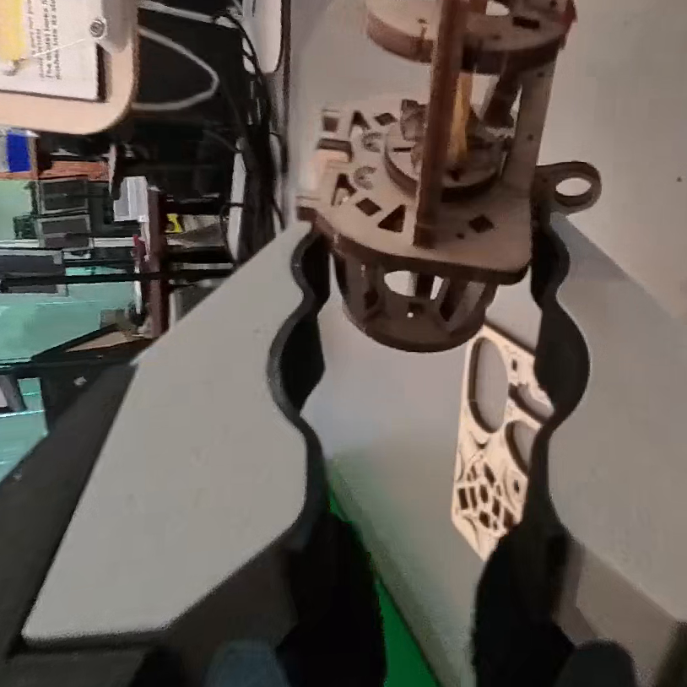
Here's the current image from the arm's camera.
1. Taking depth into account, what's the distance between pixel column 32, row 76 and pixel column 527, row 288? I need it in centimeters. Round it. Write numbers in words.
Forty-five centimetres.
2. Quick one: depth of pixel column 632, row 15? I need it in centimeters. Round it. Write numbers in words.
Sixteen centimetres.
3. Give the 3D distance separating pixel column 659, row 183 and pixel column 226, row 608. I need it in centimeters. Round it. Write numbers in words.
Fifteen centimetres.
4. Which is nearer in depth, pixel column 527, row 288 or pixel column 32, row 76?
Pixel column 527, row 288.
